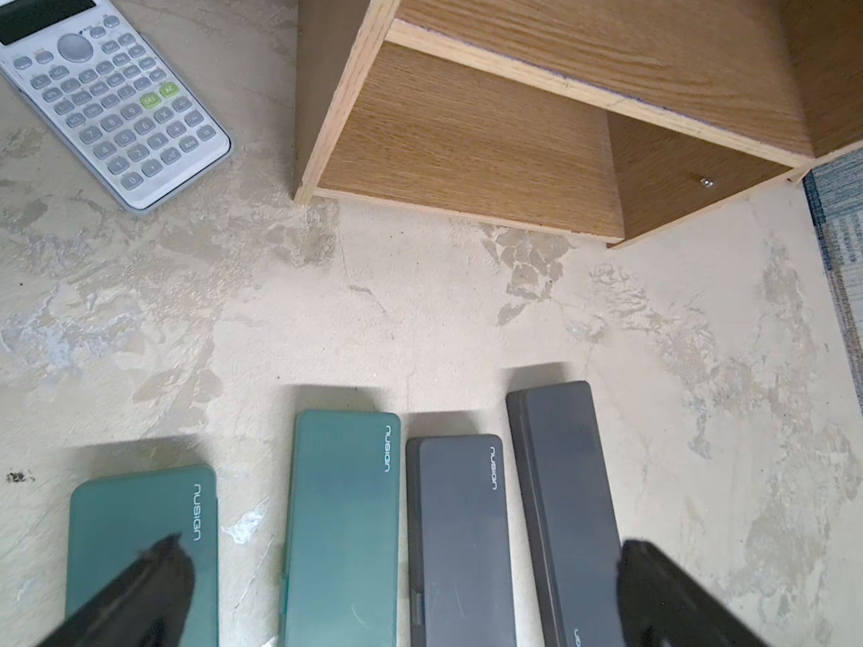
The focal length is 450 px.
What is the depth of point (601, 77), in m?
0.22
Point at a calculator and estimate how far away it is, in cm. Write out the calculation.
Position in the image: (79, 69)
Opposite edges: (31, 106), (126, 19)
Size in the image = sqrt((126 - 31)**2 + (106 - 19)**2) = 129 px
Physical size ~ 8.1 cm
Distance from the camera = focal length * physical size / size in the image = 450 * 8.1 / 129 = 28.3 cm
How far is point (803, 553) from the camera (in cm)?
46.3
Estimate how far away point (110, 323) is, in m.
0.27
